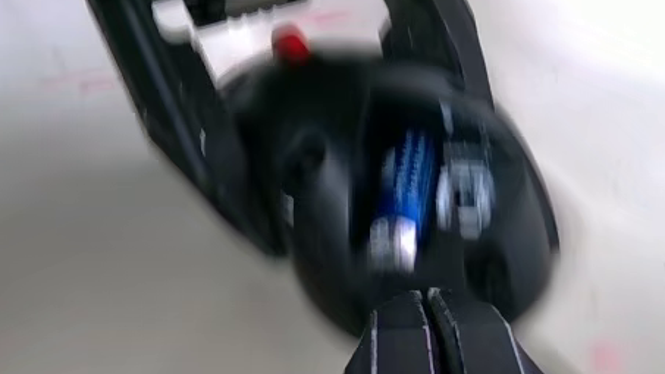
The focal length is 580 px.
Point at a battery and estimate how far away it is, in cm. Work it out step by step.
Position in the image: (407, 178)
Edges: (379, 196), (431, 206)
Size in the image = √((431 − 379)² + (206 − 196)²) = 53 px
Actual size ≈ 1.1 cm
Depth = focal length × actual size ÷ size in the image = 580 × 1.1 ÷ 53 = 12.0 cm
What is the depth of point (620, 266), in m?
0.130
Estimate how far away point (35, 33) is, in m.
0.228
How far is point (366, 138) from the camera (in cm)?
12.1
